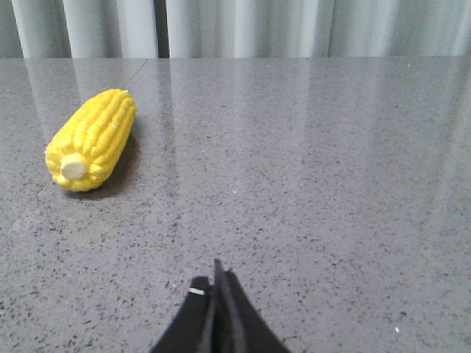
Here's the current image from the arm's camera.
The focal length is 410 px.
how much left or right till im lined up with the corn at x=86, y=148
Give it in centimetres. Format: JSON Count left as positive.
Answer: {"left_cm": 8.9}
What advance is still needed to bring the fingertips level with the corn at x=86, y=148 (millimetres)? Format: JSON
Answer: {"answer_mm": 185}
